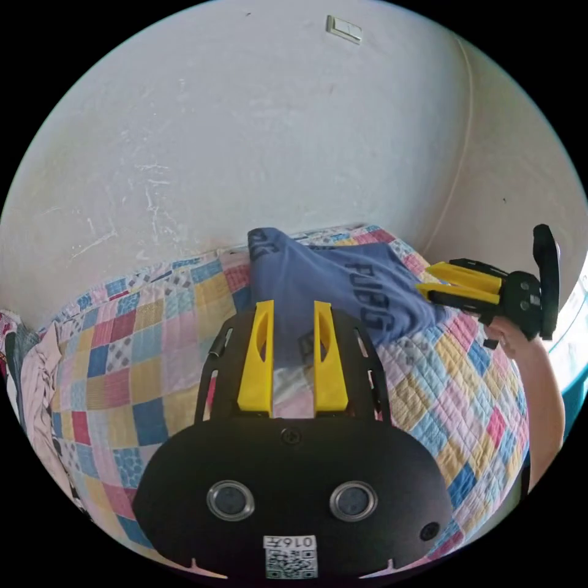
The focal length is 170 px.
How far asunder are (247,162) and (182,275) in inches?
11.84

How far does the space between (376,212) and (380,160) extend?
0.20 m

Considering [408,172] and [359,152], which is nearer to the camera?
[359,152]

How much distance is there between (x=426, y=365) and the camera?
0.24 m

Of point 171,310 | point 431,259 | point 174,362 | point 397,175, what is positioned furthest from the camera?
point 431,259

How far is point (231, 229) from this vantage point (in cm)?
40.1

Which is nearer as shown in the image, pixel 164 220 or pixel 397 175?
pixel 164 220

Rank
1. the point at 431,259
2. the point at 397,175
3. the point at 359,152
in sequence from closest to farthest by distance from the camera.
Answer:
the point at 359,152 < the point at 397,175 < the point at 431,259

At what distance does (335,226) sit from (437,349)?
470mm

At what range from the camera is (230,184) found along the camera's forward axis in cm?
32.1

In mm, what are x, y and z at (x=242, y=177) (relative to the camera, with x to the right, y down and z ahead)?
(-124, -276, 321)

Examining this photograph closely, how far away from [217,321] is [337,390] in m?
0.27

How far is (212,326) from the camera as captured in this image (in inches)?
10.97

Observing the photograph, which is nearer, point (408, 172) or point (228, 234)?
point (228, 234)

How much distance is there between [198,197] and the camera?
1.007 ft

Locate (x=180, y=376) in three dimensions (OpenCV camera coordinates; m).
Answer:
(-0.182, 0.122, 0.215)

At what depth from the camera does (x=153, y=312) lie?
0.29 meters

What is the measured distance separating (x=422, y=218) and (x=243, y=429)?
1.16m

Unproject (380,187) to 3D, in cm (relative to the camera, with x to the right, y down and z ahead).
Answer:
(30.4, -40.5, 50.5)

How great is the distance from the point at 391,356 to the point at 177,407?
1.160ft

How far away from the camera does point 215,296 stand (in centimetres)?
32.1

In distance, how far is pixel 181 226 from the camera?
331 millimetres

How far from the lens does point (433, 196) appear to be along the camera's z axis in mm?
664
